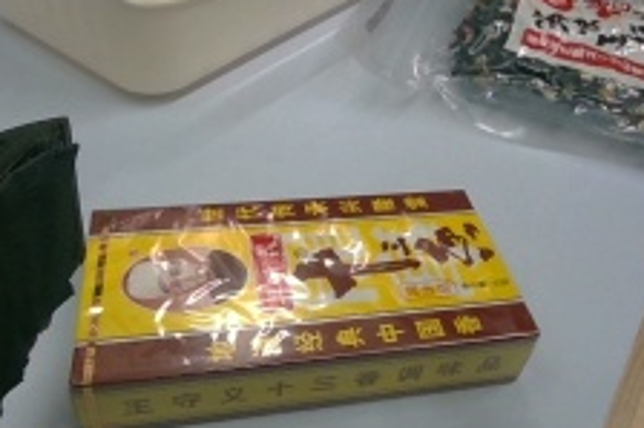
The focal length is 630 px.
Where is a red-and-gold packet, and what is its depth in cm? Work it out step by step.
Pixel: (268, 305)
Edges: (79, 323), (518, 292)
Apparent span = sqrt((518 - 79)^2 + (323 - 292)^2) = 440 px
Real span ≈ 11.8 cm
Depth = focal length * real span / apparent span = 630 * 11.8 / 440 = 16.9 cm
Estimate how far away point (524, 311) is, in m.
0.172
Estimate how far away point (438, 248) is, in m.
0.188
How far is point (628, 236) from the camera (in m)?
0.235
